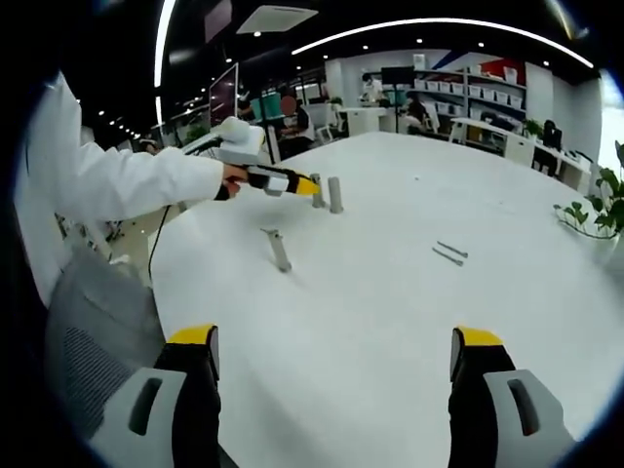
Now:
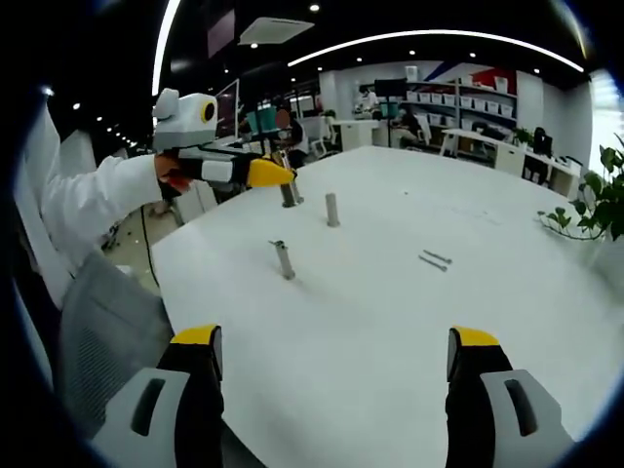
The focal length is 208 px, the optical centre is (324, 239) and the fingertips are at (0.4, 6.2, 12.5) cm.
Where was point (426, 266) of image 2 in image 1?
[440, 260]
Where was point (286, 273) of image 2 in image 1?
[281, 265]
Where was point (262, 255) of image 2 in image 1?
[257, 245]
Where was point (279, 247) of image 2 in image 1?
[272, 236]
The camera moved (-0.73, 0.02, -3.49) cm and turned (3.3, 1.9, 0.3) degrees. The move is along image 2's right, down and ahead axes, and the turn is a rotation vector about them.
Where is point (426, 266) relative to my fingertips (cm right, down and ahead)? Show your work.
In image 1: (440, 260)
Lens distortion: too large to triangulate
Depth by eye ≈ 29.3 cm
Right of the camera ≈ 15.8 cm
Down from the camera ≈ 4.3 cm
Offset = (right, down, depth) - fingertips = (15.8, 4.3, 29.3) - (0.4, 6.2, 12.5) = (15.4, -1.9, 16.8) cm
Is that point where the fingertips would close? no
